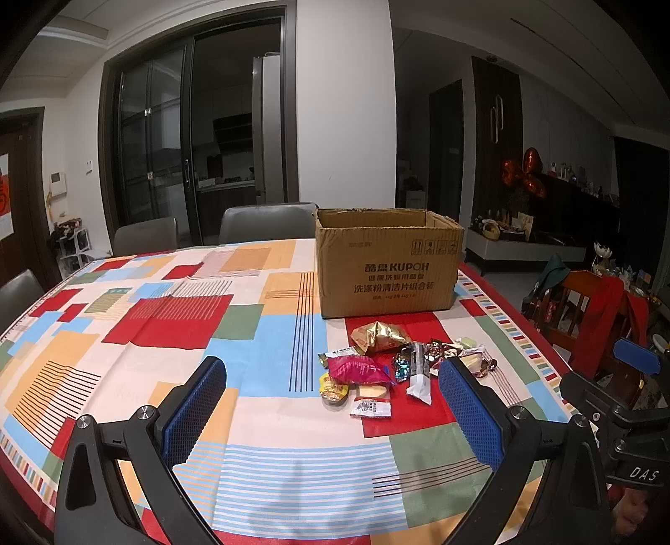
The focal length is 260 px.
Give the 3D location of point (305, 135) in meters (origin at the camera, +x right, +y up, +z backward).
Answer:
(-0.155, 0.872, -1.322)

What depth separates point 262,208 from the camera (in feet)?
2.887

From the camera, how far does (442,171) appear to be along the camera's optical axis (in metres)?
2.988

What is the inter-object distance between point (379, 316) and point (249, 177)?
363.0cm

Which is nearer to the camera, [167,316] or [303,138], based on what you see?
[167,316]

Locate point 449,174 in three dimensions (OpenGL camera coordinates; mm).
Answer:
(1484, 1398, -2798)

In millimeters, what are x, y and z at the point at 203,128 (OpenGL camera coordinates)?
(-1860, 2267, -2891)

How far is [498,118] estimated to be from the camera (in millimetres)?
1765

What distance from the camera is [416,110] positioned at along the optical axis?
3094 millimetres

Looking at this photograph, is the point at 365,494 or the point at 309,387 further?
the point at 309,387

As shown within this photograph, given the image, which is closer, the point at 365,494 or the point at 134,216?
the point at 365,494

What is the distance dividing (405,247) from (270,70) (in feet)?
5.595

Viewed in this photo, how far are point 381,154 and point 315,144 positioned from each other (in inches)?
15.57

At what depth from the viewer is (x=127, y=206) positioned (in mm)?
1477

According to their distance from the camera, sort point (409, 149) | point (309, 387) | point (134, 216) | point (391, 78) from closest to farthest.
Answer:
point (309, 387) < point (391, 78) < point (134, 216) < point (409, 149)

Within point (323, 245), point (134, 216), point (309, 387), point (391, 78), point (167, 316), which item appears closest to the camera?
point (309, 387)

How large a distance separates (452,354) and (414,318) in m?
0.120

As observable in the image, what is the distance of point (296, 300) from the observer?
479 millimetres

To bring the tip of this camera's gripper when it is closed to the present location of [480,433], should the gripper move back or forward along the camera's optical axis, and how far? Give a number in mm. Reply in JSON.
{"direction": "back", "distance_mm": 65}

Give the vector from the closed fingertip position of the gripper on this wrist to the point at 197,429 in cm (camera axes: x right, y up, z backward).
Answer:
(-4.9, -1.9, 5.6)

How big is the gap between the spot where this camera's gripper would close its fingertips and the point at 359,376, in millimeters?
162

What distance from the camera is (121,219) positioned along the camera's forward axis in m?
1.511

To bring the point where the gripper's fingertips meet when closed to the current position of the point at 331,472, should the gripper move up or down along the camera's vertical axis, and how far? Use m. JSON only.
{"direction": "down", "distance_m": 0.139}

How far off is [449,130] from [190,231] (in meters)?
3.063

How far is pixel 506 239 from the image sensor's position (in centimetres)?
207.1

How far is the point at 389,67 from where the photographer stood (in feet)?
3.689

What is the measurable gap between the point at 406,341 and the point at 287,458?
0.664 ft
